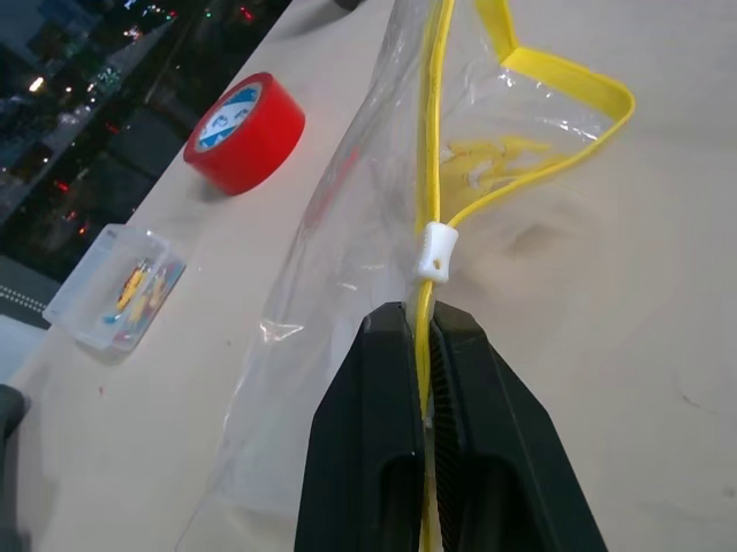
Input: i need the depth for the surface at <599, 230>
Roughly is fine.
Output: about 18 centimetres
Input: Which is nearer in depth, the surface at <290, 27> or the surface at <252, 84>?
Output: the surface at <252, 84>
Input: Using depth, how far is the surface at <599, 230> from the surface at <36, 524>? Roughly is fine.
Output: about 40 centimetres
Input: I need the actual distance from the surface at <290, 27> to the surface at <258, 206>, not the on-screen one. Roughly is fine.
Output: about 35 centimetres
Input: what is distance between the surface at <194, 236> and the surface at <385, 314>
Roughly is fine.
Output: about 37 centimetres
